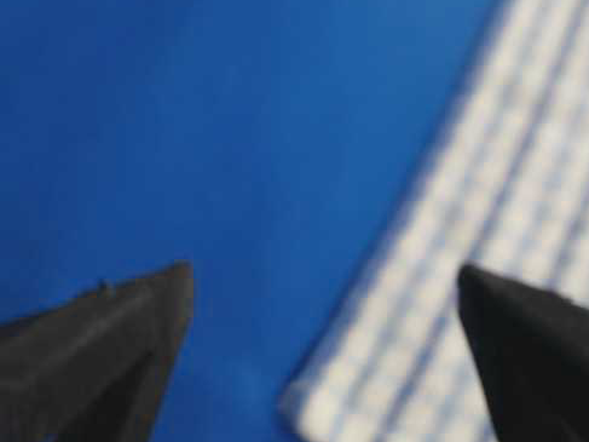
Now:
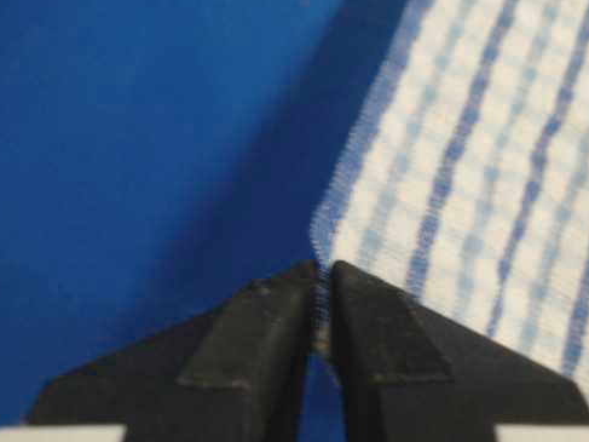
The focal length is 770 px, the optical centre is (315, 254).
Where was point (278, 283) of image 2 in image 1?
on the gripper
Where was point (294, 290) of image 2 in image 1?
on the gripper
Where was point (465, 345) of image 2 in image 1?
on the gripper
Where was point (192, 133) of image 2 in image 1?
[255, 228]
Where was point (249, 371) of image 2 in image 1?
on the gripper
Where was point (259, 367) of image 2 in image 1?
on the gripper
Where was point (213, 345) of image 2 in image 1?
on the gripper
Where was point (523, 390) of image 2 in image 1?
on the gripper
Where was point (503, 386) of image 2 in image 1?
on the gripper
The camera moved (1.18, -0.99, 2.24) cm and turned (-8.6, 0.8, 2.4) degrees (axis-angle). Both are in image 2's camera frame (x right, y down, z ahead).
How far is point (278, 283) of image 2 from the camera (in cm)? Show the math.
In image 1: it moves with the camera, so can't triangulate
Estimated depth ≈ 14.3 cm
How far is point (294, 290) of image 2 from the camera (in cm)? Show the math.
In image 1: it moves with the camera, so can't triangulate
Estimated depth ≈ 13.8 cm
